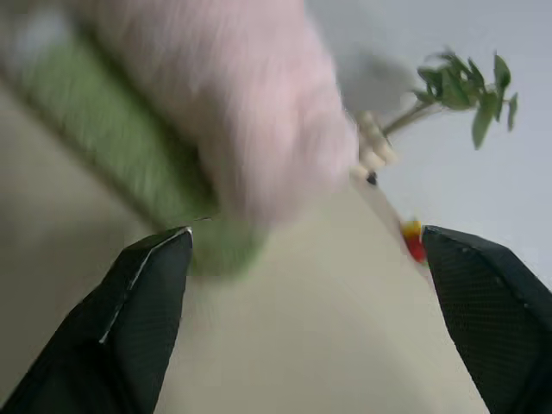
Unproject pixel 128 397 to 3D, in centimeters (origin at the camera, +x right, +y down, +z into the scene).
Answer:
(-2.7, 3.5, 6.2)

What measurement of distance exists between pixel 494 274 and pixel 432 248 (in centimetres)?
2.8

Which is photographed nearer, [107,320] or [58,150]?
[107,320]

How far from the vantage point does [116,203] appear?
0.403ft

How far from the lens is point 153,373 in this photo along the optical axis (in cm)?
7.1

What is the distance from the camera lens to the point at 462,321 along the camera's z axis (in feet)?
0.260

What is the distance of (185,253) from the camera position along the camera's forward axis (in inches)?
3.78

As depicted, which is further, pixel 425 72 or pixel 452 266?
pixel 425 72

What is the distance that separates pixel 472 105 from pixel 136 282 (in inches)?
22.94

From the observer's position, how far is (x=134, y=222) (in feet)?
0.400

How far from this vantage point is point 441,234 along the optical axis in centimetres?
9.0

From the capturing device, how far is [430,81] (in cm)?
54.0

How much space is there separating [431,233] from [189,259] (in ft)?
0.231

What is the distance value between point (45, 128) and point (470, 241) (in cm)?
13.5

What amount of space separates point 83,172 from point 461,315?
125mm

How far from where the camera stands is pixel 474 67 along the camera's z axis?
0.494m

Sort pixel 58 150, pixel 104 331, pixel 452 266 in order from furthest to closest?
1. pixel 58 150
2. pixel 452 266
3. pixel 104 331

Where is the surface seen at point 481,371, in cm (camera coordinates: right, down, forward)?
(4.4, 3.5, 7.2)

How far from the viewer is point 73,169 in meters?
0.117

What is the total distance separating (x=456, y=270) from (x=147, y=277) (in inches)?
2.80

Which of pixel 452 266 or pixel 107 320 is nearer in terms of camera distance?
pixel 107 320

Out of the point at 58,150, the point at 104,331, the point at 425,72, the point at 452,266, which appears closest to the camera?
the point at 104,331

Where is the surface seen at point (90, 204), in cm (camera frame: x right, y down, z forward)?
(-6.3, -0.1, 11.6)
